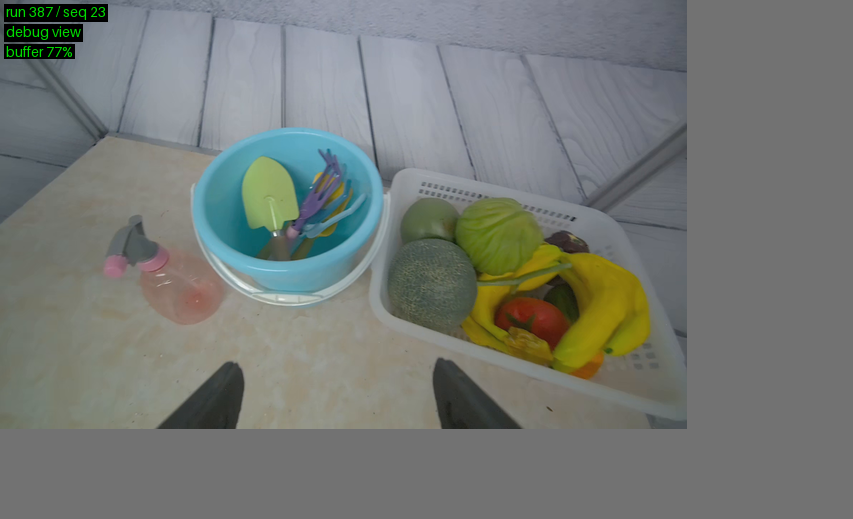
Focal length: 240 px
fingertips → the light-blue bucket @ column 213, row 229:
20.7 centimeters.
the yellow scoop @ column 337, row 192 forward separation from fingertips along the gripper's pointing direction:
25.0 centimeters.
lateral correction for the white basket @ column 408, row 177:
11.7 centimeters to the right.
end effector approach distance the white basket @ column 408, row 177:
34.3 centimeters.
